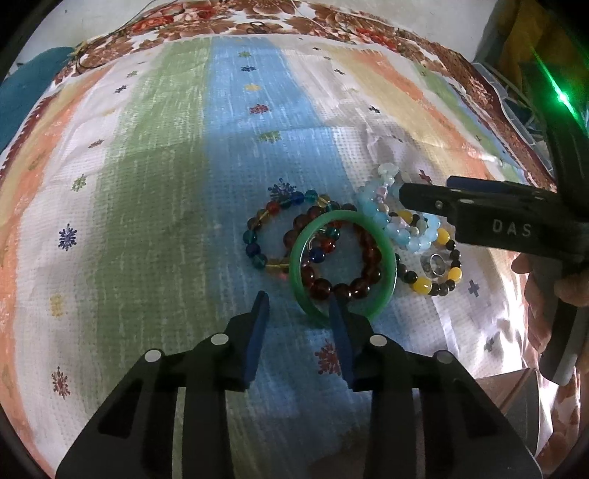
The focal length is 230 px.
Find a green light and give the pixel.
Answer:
(560,95)

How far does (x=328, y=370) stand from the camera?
0.12 meters

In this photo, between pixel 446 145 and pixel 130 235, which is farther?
pixel 446 145

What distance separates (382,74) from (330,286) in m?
0.44

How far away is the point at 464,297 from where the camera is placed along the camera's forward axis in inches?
5.92

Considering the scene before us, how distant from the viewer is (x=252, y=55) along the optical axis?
0.875ft

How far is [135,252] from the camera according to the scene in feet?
0.40

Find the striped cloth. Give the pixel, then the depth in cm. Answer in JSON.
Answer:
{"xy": [147, 185], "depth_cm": 14.6}

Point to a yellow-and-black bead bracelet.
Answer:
[423,283]

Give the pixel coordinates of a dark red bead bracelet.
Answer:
[370,250]

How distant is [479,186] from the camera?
149 mm

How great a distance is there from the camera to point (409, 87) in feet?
1.15

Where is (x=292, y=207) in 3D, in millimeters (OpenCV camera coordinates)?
(-5, -25, 161)

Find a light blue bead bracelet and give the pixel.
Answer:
(390, 228)

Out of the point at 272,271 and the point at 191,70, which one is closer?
the point at 272,271

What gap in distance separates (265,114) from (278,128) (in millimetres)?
27

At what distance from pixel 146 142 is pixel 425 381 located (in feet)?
0.85

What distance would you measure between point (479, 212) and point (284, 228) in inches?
4.69

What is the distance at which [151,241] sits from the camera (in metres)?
0.13

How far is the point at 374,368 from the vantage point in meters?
0.07

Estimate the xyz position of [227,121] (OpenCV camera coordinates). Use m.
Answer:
(-0.069, -0.119, 0.189)

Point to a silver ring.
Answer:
(435, 264)

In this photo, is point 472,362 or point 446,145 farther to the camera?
point 446,145
